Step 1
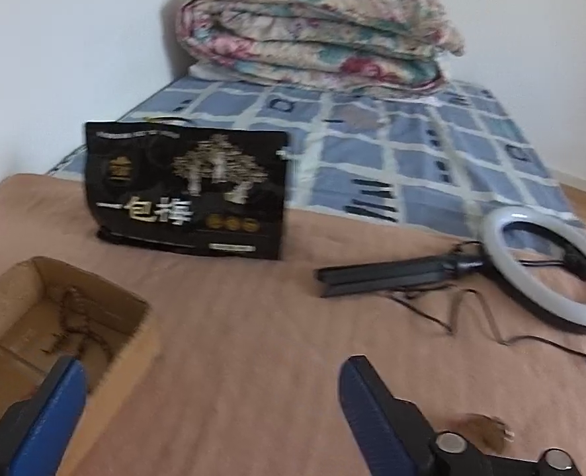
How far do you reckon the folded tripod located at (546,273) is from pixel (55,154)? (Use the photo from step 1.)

They're about 84.2 centimeters apart.

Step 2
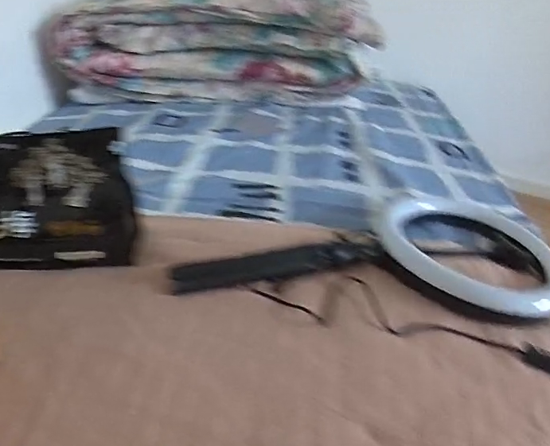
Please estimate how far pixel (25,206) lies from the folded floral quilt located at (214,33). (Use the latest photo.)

My estimate is 72.8 centimeters.

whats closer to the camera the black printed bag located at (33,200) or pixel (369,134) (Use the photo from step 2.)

Should be the black printed bag located at (33,200).

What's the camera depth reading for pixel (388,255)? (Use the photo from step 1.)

Somewhere near 48.9 centimeters.

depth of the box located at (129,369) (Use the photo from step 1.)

Roughly 29.5 centimeters from the viewpoint.

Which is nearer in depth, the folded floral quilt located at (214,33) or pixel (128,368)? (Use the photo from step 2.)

Pixel (128,368) is in front.

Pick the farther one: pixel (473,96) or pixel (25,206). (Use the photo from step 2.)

Pixel (473,96) is farther.

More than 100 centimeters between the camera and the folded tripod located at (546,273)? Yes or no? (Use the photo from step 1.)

no

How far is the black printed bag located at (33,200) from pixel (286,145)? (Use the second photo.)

I get 51.4 centimeters.

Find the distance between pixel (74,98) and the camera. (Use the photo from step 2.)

It's 112.3 centimeters away.

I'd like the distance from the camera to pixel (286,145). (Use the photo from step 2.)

Roughly 89.3 centimeters from the viewpoint.

